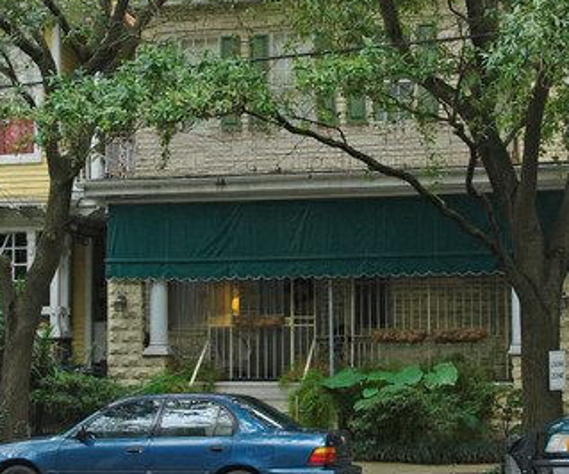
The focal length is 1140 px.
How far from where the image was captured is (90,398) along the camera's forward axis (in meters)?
17.7

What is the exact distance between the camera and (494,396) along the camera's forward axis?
1662cm

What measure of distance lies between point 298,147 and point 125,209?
3.04 meters

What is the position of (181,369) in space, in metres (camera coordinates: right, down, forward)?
(-1.72, 2.21, 19.03)

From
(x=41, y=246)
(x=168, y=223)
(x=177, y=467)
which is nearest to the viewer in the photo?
(x=177, y=467)

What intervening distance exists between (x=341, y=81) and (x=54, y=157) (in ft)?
16.9

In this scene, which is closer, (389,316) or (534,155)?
(534,155)

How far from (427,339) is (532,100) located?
19.8 ft

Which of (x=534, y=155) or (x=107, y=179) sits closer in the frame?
(x=534, y=155)

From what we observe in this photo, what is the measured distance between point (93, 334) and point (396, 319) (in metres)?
6.14

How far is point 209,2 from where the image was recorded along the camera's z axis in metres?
18.4

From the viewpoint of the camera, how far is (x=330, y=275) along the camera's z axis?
1769 cm

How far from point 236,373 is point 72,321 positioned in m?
3.96

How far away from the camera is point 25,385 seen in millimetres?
15626

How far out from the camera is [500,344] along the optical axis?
59.3ft

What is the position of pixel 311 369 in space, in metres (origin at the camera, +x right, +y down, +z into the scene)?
(0.43, 2.11, 18.14)

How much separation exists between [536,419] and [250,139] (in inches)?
295

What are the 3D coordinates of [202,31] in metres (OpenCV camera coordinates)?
(-1.40, -3.52, 19.36)

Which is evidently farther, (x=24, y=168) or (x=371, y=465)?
(x=24, y=168)

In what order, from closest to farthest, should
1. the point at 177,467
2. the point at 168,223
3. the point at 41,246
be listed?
the point at 177,467 → the point at 41,246 → the point at 168,223

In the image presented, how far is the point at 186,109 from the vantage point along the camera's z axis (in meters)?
11.6

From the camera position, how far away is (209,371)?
18.8 metres

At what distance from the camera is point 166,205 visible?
1861 cm
